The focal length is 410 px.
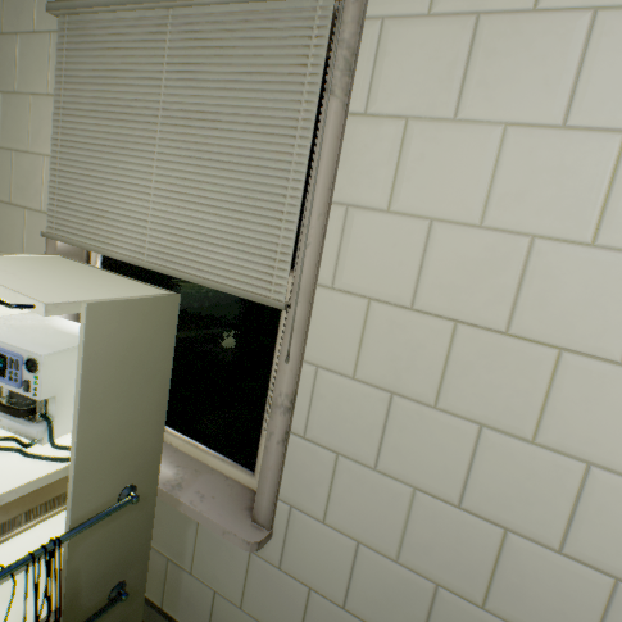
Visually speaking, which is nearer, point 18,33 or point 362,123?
point 362,123

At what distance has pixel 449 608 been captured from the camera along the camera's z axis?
45.7 inches

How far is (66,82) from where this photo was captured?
168 cm

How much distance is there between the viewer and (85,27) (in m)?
1.59

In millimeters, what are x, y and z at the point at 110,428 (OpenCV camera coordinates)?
(-523, 310, 1121)

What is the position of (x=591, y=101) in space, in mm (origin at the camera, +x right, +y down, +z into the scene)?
(628, -467, 872)

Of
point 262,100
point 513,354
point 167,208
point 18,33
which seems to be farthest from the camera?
point 18,33

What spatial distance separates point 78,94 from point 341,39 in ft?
3.72

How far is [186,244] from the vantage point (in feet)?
4.77

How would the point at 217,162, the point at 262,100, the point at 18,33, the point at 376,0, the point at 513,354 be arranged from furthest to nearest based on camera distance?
the point at 18,33
the point at 217,162
the point at 262,100
the point at 376,0
the point at 513,354

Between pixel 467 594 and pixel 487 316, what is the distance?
78 cm

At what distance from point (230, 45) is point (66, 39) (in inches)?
33.2

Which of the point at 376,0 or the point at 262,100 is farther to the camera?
the point at 262,100

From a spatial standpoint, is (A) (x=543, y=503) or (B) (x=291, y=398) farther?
(B) (x=291, y=398)

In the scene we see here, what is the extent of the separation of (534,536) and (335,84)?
4.33 ft

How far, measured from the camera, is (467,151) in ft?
3.31

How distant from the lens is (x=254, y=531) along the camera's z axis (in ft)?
4.65

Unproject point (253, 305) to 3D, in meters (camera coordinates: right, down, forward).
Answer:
(-0.21, -0.02, 1.55)

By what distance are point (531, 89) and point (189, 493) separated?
166cm

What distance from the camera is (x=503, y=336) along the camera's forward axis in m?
1.01

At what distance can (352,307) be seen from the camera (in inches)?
47.7

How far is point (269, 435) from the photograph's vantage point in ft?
4.54

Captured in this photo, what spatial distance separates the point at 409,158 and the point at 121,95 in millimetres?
1130
